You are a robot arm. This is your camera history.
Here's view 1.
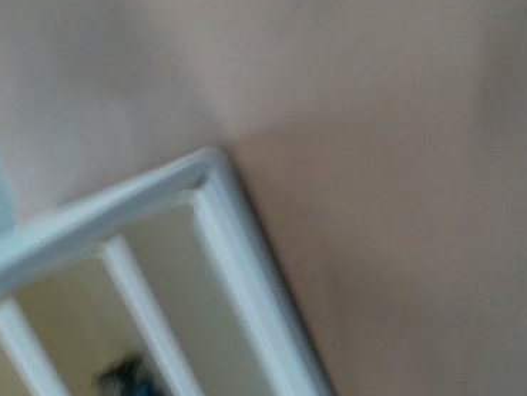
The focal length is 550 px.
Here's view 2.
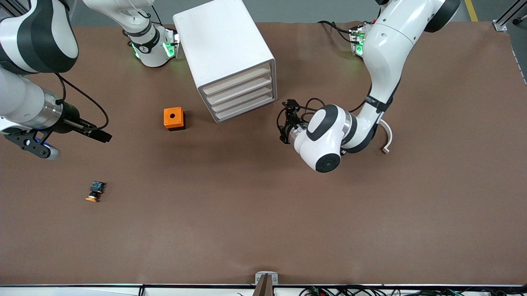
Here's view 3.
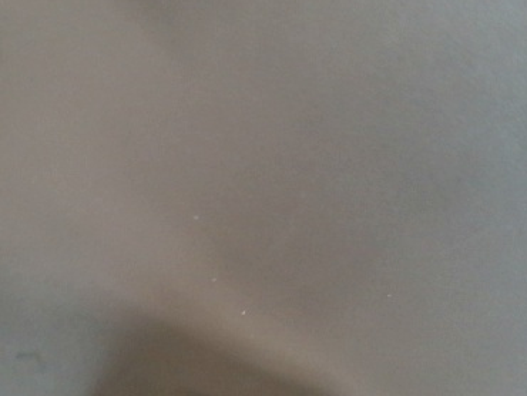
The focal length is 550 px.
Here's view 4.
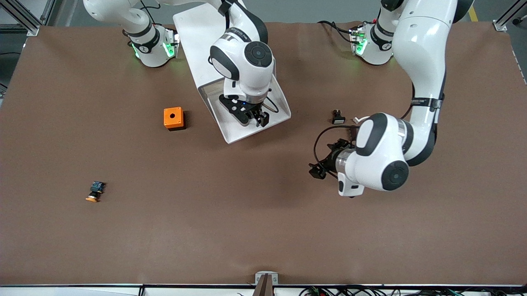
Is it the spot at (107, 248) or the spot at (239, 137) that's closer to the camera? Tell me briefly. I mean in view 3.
The spot at (239, 137) is nearer the lens.

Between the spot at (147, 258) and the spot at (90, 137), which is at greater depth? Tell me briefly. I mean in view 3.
The spot at (147, 258), by depth.

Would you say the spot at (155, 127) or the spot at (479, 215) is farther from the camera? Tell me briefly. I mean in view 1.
The spot at (155, 127) is the more distant one.

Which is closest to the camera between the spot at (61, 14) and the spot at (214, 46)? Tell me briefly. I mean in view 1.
The spot at (214, 46) is in front.

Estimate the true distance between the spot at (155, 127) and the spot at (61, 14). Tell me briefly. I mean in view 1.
I get 122 mm.

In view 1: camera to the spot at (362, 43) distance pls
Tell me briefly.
About 248 mm.

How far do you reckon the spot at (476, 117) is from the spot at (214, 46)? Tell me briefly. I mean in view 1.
Somewhere around 150 mm.

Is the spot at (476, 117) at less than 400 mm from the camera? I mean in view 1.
Yes

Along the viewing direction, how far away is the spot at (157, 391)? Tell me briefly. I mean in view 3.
431 mm, roughly.

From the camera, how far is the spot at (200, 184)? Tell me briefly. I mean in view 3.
314 mm or so.

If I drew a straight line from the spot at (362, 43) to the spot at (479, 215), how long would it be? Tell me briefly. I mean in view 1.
Somewhere around 89 mm.

